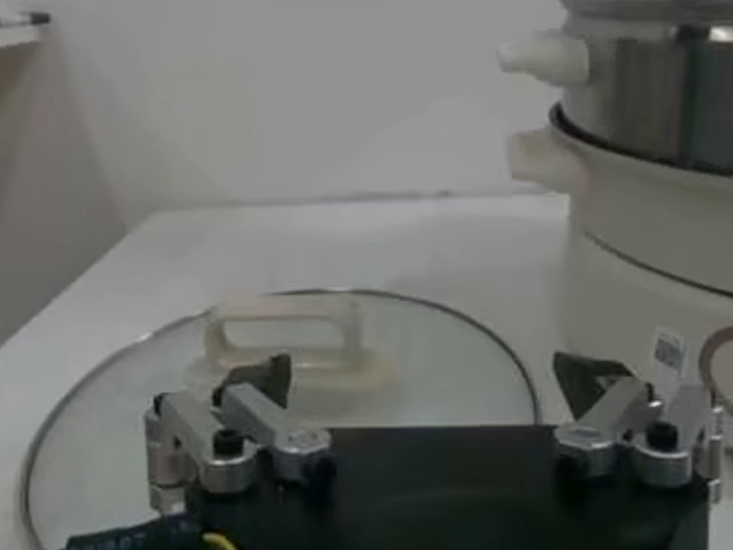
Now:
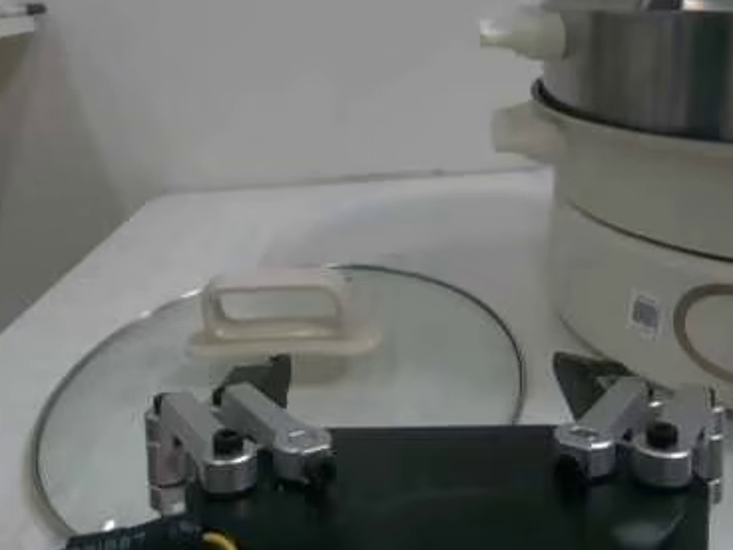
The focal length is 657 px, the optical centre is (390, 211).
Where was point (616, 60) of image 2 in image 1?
[644, 90]
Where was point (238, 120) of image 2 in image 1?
[242, 136]
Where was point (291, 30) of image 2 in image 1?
[299, 46]
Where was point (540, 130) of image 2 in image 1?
[558, 157]
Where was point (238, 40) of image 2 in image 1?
[244, 55]
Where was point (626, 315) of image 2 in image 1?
[648, 354]
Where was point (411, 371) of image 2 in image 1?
[420, 405]
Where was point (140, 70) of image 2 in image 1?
[144, 83]
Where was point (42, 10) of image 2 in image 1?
[47, 20]
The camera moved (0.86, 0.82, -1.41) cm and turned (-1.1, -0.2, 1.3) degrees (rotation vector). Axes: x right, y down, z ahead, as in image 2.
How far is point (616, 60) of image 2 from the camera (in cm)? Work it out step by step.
Same point in image 1: (644, 90)
Lens distortion: small
Without the rotation = (644, 90) rotated by (1.1, 0.2, -1.3) degrees = (645, 71)
Disparity in x = 645 − 616 = 29 px
Pixels from centre = 645 − 390 = 255 px
Depth = (focal length × move right − pixels from centre × move ahead) / disparity = (657 × 0.86 − 255 × (-1.41)) / 29 = (565.02 − (-359.55)) / 29 = 924.57 / 29 = 31.9 cm
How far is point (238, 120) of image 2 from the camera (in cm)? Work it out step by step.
Same point in image 1: (242, 136)
Lens distortion: small
Without the rotation = (242, 136) rotated by (1.1, 0.2, -1.3) degrees = (242, 127)
Disparity in y = 127 − 120 = 7 px, too small to triangulate
Depth ≈ 74.2 cm
